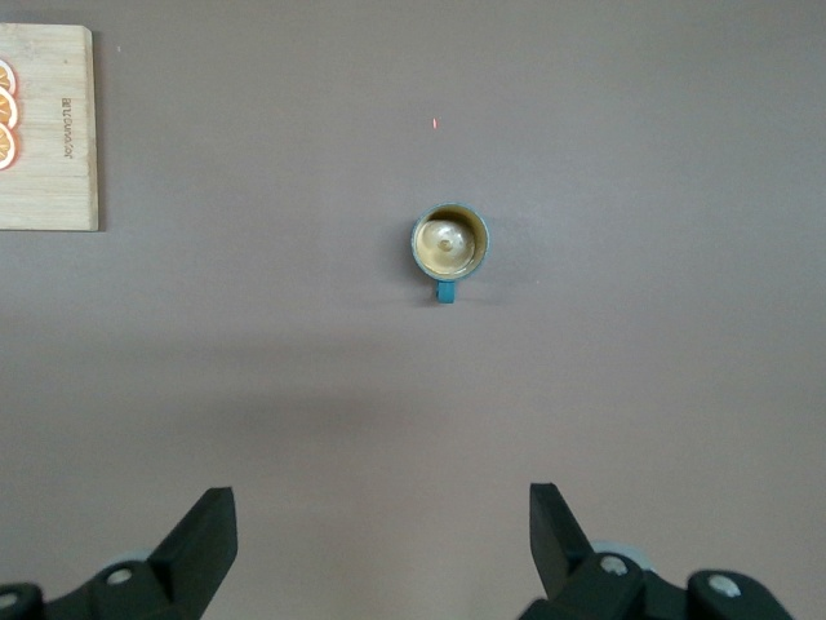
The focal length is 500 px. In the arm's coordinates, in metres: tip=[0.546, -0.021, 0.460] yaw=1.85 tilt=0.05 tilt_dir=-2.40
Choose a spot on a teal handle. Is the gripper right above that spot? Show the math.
Teal handle: pixel (445, 289)
Where the gripper would land: (413, 334)
Offset right in the picture ≈ 0.040 m
Offset up in the picture ≈ 0.056 m
Picture right, in the arm's axes = (cos(yaw), sin(yaw)) = (cos(1.85), sin(1.85)) = (-0.276, 0.961)
Picture up, in the arm's axes = (-sin(yaw), cos(yaw)) = (-0.961, -0.276)
Move = offset right × picture right + offset up × picture up = 0.040 × (-0.276, 0.961) + 0.056 × (-0.961, -0.276) = (-0.065, 0.023) m
Target = tip + move = (0.546, -0.021) + (-0.065, 0.023) = (0.481, 0.002) m
Length of the move = √((-0.065)² + 0.023²) = 0.069 m
Lined up (within 0.02 m)? 0.069 ≥ 0.02, so no
